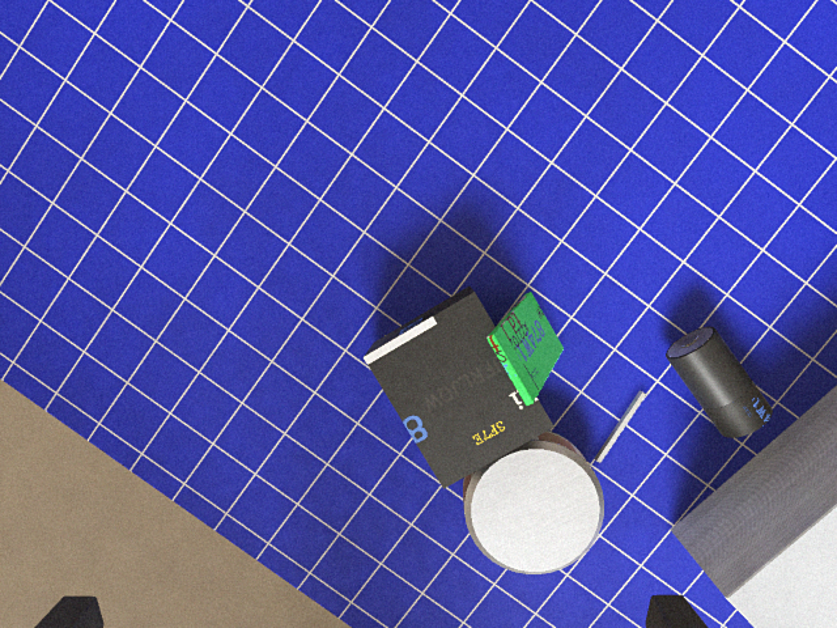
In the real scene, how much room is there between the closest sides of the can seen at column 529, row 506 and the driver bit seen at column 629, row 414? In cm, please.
approximately 0.6 cm
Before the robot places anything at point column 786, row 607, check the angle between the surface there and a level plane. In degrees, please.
approximately 0°
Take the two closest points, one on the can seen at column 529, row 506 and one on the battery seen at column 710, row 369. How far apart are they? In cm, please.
approximately 7.7 cm
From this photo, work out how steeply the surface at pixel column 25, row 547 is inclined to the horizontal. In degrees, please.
approximately 90°
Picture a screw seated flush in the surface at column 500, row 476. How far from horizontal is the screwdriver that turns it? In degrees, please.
approximately 90°
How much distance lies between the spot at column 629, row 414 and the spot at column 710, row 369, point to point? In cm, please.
approximately 5.8 cm
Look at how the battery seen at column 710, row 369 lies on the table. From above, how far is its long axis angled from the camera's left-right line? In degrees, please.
approximately 53°
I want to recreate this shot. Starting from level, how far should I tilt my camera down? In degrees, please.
approximately 84°
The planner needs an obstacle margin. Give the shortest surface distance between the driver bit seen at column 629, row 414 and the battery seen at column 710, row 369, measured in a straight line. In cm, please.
approximately 2.3 cm
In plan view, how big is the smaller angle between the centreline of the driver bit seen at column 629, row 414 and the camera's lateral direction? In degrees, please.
approximately 59°
